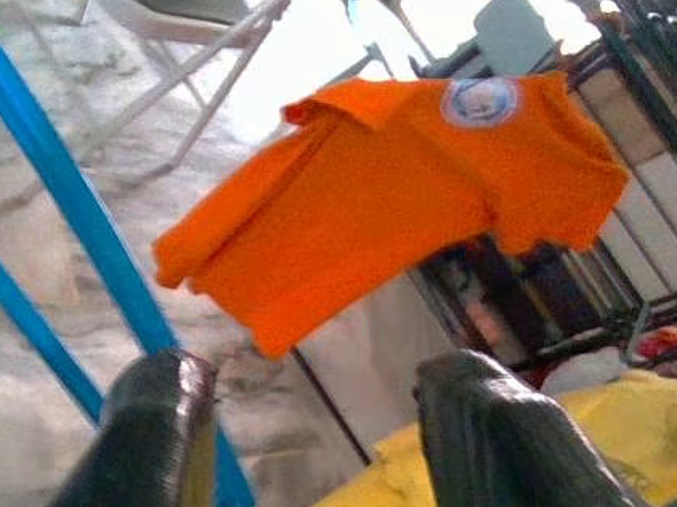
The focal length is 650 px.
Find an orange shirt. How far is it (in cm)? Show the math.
Pixel: (393, 172)
Opposite edges: (157, 273), (588, 122)
Size in the image = sqrt((588 - 157)**2 + (273 - 122)**2) = 457 px
Physical size ~ 52.1 cm
Distance = focal length * physical size / size in the image = 650 * 52.1 / 457 = 74.1 cm
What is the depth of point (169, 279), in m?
0.818
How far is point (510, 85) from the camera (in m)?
0.671
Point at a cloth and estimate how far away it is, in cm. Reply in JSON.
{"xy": [661, 433], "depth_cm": 65.5}
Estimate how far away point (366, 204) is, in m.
0.759
